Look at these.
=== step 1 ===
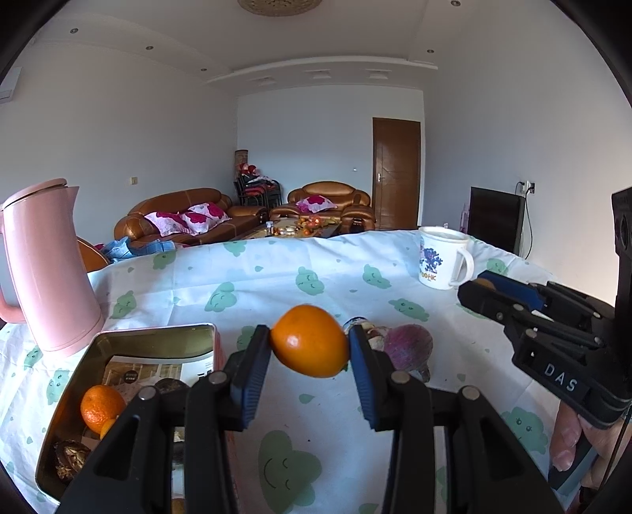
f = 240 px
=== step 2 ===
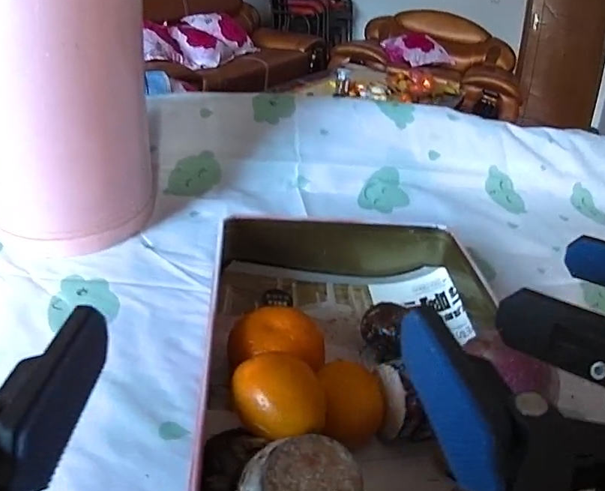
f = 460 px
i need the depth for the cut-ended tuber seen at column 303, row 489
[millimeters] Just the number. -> 124
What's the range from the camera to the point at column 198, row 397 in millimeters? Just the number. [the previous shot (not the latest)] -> 64
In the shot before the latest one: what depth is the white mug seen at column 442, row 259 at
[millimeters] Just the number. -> 362
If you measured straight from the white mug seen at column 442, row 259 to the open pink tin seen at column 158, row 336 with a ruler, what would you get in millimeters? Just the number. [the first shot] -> 420
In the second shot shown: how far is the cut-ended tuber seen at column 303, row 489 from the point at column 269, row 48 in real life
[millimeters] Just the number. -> 3446
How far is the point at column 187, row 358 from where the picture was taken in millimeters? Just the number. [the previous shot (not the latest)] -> 227
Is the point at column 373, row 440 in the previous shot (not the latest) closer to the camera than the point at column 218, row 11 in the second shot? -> yes
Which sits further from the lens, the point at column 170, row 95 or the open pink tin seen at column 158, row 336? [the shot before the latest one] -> point at column 170, row 95
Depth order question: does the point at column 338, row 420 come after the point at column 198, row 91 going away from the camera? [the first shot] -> no
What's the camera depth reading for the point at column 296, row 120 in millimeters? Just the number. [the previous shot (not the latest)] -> 3794
